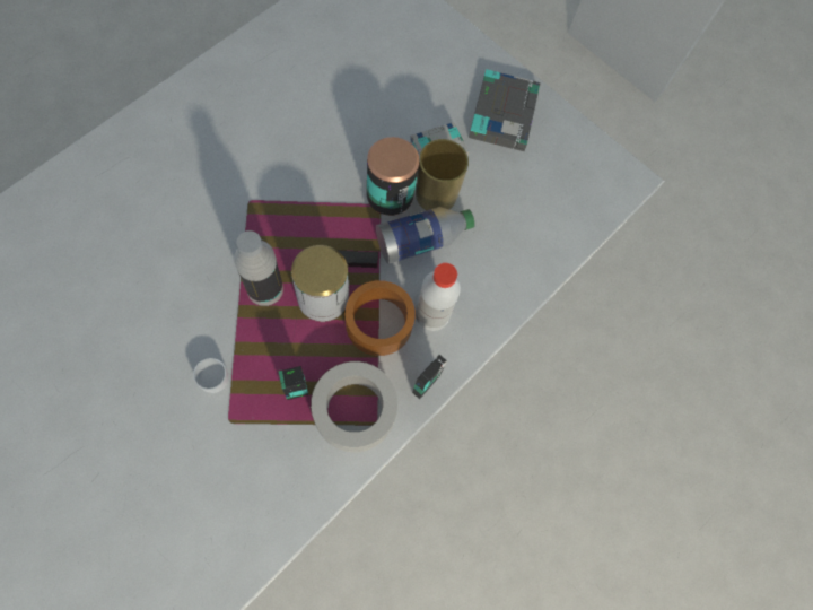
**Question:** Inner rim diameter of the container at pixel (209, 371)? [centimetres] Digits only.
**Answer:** 4.1

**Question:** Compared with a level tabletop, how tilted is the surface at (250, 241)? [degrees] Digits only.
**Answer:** 0

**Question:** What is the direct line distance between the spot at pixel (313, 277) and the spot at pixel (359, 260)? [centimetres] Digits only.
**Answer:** 12.9

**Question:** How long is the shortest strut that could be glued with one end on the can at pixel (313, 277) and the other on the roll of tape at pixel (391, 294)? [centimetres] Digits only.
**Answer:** 0.5

